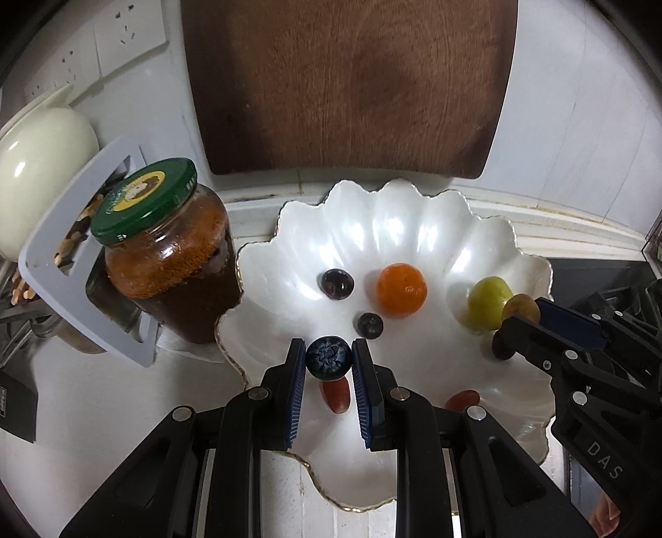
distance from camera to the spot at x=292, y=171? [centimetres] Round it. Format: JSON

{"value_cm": 25}

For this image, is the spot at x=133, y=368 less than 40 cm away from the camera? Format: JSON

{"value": true}

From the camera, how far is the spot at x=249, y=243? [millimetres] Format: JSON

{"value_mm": 185}

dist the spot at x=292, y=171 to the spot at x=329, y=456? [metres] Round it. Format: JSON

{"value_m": 0.25}

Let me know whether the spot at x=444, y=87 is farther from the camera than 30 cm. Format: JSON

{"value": false}

